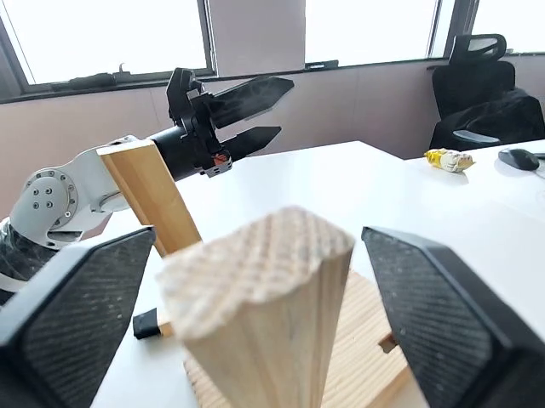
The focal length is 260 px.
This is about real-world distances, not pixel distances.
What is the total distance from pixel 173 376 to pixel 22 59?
5.674ft

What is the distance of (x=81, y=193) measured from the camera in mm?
257

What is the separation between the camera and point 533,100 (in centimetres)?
125.4

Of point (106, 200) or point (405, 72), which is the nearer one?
point (106, 200)

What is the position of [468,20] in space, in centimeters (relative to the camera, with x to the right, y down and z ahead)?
(122.6, -118.5, 152.0)

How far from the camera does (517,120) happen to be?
127.4 cm

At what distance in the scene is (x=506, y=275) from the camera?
35.3 centimetres

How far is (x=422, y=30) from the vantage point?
158.0cm

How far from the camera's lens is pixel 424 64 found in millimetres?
1469

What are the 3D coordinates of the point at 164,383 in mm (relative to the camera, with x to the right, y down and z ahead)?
(-102, 171, 268)

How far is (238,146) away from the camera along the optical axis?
0.29 m

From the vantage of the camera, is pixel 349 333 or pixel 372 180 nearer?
pixel 349 333

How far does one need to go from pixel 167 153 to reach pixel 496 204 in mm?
610

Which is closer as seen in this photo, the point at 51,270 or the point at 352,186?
the point at 51,270

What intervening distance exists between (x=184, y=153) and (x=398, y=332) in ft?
0.79

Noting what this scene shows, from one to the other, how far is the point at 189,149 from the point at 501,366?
26.2 centimetres

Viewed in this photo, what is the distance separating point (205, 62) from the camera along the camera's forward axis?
1.39 metres

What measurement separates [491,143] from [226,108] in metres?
1.32

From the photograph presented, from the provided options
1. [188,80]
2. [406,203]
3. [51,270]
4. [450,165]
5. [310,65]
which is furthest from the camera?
[310,65]

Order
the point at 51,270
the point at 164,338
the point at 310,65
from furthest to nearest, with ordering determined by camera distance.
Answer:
the point at 310,65 > the point at 164,338 > the point at 51,270

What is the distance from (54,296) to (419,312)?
3.41 inches

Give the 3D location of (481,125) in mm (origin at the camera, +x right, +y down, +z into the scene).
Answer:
(1090, -468, 1292)

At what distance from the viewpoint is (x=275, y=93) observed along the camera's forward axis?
23.7 centimetres
